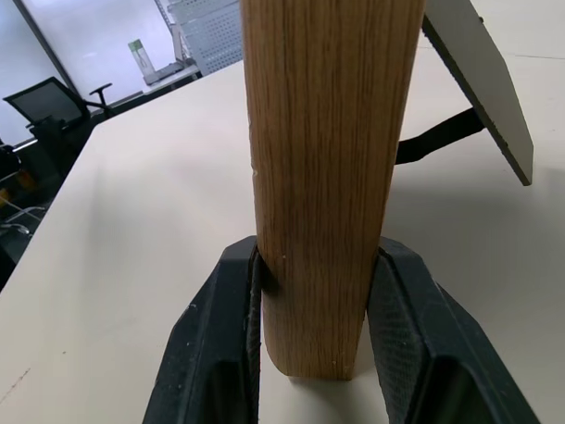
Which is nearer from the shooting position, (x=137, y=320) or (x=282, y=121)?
(x=282, y=121)

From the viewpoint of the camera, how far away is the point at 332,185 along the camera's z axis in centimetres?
7.1

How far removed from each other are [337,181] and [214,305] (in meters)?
0.033

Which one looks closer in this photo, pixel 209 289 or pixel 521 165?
pixel 209 289

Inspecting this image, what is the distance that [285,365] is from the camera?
0.108m

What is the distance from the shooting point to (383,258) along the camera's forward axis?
7.9 centimetres

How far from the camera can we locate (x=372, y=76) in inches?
2.48

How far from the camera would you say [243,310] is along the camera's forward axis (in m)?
0.065

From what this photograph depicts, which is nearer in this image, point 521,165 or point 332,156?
point 332,156

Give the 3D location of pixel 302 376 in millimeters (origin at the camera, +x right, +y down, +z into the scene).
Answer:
(6, 51, 112)

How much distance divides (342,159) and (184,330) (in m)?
0.042

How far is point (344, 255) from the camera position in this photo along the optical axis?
7.9 cm

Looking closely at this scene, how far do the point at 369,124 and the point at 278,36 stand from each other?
0.072 ft

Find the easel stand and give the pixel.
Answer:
(477,69)

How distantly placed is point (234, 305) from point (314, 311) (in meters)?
0.031

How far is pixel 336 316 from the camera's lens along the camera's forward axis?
91mm

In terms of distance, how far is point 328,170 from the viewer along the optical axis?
70 millimetres

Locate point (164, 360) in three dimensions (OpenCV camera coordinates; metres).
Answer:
(-0.020, 0.025, 0.061)
